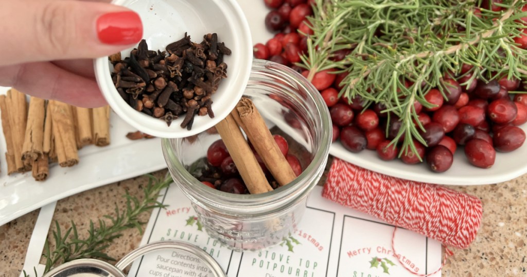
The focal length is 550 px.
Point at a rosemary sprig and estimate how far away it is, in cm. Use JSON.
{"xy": [104, 228], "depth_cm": 34.7}
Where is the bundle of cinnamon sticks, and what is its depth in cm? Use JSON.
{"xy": [259, 143], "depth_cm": 30.2}
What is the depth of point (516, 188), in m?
0.376
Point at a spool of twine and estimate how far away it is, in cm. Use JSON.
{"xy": [406, 203], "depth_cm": 34.2}
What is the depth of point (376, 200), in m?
0.346
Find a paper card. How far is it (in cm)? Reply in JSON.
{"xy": [298, 251], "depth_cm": 34.9}
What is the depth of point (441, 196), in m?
0.344
